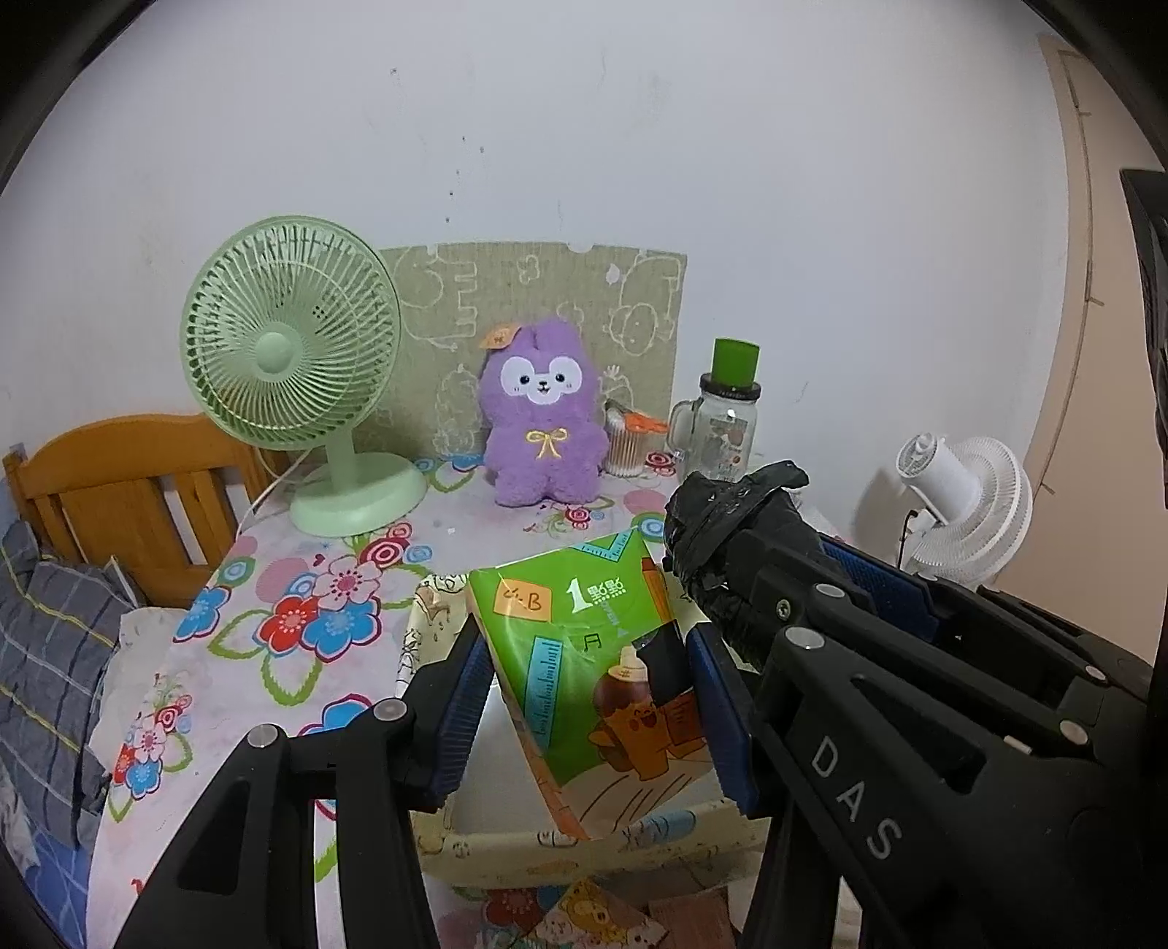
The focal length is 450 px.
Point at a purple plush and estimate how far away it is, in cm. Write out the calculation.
Position in the image: (541, 387)
Endpoints: (485, 417), (596, 408)
Size in the image = sqrt((596 - 485)^2 + (417 - 408)^2) = 111 px
True size ≈ 12.5 cm
Distance = focal length * true size / size in the image = 450 * 12.5 / 111 = 50.7 cm
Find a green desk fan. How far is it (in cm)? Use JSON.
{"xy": [290, 317], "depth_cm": 27.2}
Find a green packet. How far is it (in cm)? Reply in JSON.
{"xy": [577, 624], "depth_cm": 10.3}
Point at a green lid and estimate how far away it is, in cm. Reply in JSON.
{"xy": [736, 360], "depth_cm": 45.3}
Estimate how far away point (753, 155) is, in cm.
43.0
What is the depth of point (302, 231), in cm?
24.8
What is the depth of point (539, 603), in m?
0.104
